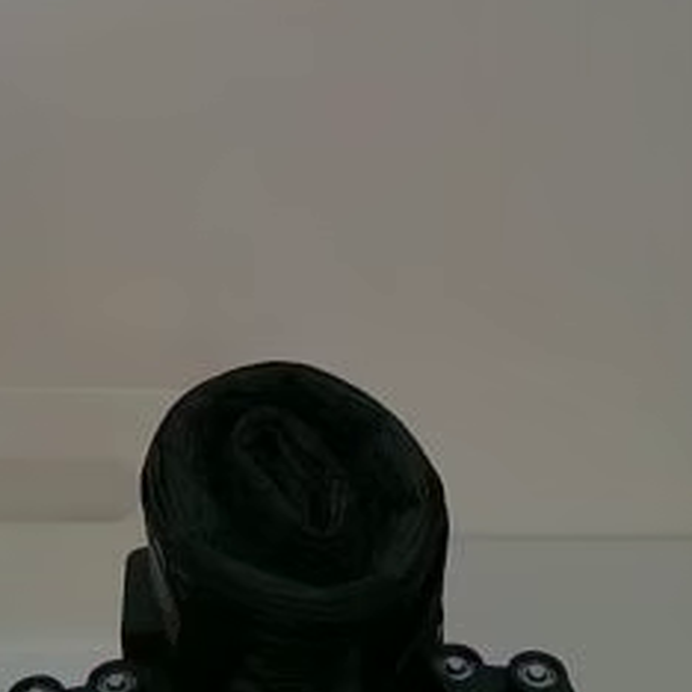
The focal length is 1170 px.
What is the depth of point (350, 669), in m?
0.141
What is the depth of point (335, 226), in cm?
48.1
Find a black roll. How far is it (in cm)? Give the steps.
Pixel: (291, 498)
Edges: (166, 613), (441, 568)
Apparent size = √((441 − 166)² + (613 − 568)²) = 279 px
Real size ≈ 3.4 cm
Distance from the camera = focal length × real size / apparent size = 1170 × 3.4 / 279 = 14.3 cm
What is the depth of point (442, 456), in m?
0.528
